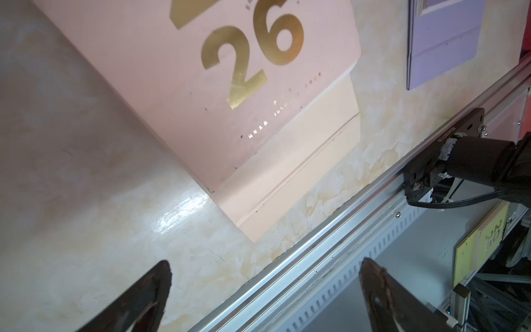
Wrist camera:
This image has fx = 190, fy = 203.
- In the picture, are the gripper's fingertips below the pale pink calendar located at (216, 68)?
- Yes.
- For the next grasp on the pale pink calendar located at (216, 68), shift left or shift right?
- Left, judging by the image.
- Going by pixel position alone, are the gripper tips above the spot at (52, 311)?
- Yes.
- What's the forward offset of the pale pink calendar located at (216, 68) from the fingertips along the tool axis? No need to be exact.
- 0.05 m in the pointing direction.
